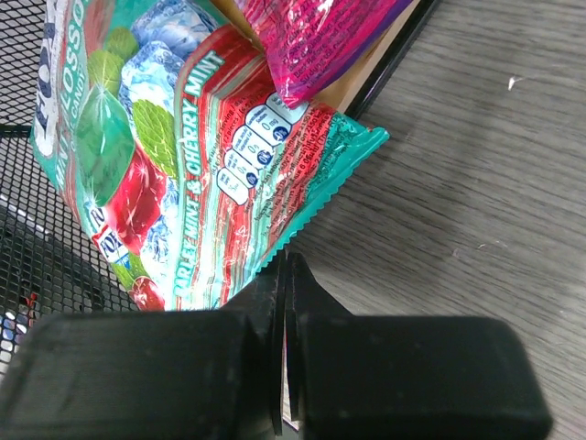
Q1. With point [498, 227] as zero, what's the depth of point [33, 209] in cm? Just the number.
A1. 15.2

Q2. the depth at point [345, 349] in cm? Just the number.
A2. 3.5

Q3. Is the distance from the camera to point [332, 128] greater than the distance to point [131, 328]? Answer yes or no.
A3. Yes

